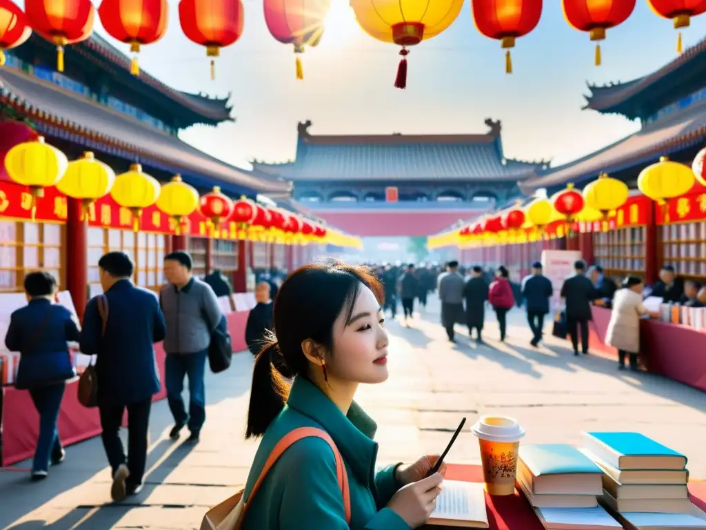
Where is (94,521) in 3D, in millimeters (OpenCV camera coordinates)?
(-1411, 1396, 2852)

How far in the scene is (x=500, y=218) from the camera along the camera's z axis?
11258 millimetres

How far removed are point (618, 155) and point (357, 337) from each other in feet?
34.9

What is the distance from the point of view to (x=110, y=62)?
10305mm

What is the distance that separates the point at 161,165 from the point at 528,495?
27.9 feet

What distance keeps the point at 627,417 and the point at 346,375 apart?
14.7 ft

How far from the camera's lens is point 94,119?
8.54 meters

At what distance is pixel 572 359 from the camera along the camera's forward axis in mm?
7363

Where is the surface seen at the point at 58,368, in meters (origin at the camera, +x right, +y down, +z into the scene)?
(-1.90, 0.66, 3.37)

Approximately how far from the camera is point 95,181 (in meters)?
5.14

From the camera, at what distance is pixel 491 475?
151 cm

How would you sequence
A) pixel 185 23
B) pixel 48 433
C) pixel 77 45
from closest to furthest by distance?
1. pixel 185 23
2. pixel 48 433
3. pixel 77 45

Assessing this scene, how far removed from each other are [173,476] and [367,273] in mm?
2852

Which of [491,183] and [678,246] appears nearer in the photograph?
[678,246]

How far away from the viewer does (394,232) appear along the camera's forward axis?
2514 cm

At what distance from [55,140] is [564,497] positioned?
757 centimetres

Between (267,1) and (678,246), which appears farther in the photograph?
(678,246)

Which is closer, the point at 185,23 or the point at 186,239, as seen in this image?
the point at 185,23

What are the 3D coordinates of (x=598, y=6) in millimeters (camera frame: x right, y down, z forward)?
(1210, -1272, 2576)

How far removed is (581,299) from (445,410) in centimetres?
386

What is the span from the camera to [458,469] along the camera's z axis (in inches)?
68.0

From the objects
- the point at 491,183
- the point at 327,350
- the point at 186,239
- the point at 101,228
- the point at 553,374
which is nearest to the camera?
the point at 327,350

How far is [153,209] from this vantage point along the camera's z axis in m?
9.14
